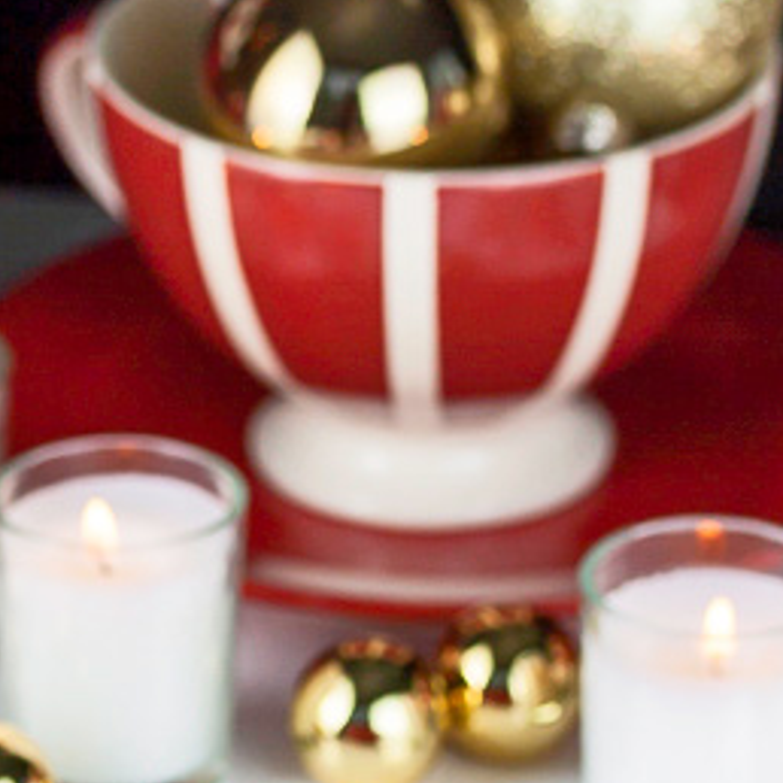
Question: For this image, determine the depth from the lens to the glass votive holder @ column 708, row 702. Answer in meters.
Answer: 0.818 m

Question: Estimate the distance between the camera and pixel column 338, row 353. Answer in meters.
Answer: 0.912 m

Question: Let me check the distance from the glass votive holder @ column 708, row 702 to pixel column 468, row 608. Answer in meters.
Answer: 0.084 m

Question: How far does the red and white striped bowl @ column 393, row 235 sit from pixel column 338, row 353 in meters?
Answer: 0.036 m

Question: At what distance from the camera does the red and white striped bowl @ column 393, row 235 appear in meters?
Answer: 0.885 m

